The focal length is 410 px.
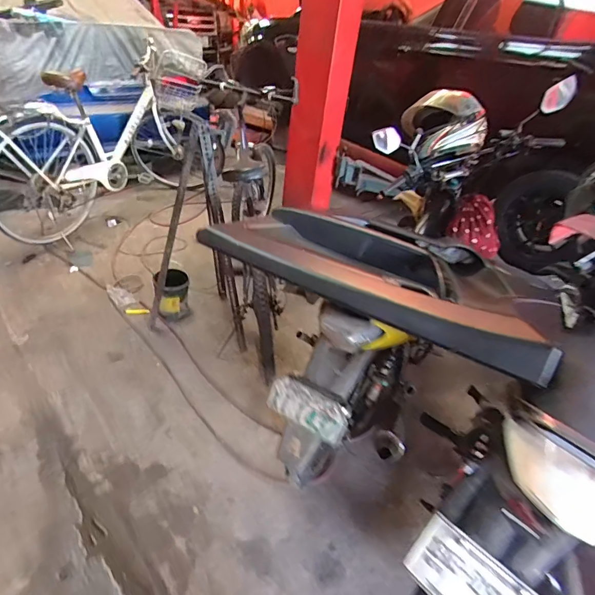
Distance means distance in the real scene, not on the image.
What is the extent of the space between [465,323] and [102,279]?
6.593 ft

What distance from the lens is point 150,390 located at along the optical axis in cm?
178.6

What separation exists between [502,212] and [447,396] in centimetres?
122.2

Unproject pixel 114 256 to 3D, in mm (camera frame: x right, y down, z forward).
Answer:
(-1117, -252, 2510)

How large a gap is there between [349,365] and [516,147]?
112.1 cm

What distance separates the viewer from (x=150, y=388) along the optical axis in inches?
70.59

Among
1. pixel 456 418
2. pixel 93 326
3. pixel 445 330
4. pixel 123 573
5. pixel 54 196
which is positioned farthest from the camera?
pixel 54 196

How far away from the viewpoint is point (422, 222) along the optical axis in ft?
5.880

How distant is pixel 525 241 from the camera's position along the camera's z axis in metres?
2.425

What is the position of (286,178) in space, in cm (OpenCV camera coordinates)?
(-7.6, -81.7, 282.9)

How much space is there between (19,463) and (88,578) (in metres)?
0.513

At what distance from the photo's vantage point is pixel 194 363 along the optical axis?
6.299 ft

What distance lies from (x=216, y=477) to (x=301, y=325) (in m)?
0.911

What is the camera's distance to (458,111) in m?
1.491

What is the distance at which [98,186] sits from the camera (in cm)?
258.7

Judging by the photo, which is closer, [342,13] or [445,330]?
[445,330]

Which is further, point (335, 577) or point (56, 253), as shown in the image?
point (56, 253)

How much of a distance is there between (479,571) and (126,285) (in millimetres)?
2032

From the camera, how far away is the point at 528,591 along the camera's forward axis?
2.380 feet

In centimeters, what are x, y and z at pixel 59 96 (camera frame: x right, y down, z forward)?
(-132.0, -111.3, 227.7)

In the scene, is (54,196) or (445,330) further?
(54,196)

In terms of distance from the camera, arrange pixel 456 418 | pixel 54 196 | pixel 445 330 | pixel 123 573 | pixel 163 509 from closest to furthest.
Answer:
pixel 445 330 → pixel 123 573 → pixel 163 509 → pixel 456 418 → pixel 54 196

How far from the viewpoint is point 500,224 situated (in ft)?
8.046
